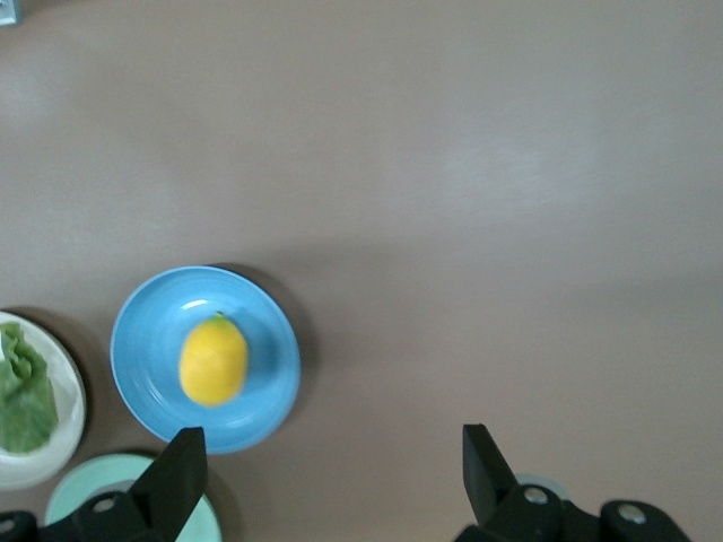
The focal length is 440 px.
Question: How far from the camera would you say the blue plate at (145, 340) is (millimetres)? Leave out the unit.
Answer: 459

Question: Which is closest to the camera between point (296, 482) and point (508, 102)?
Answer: point (508, 102)

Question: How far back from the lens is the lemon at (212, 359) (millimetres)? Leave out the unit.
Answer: 406

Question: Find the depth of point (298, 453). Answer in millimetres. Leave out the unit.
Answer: 474

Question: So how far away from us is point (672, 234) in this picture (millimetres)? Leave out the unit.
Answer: 415

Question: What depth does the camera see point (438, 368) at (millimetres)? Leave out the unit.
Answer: 449

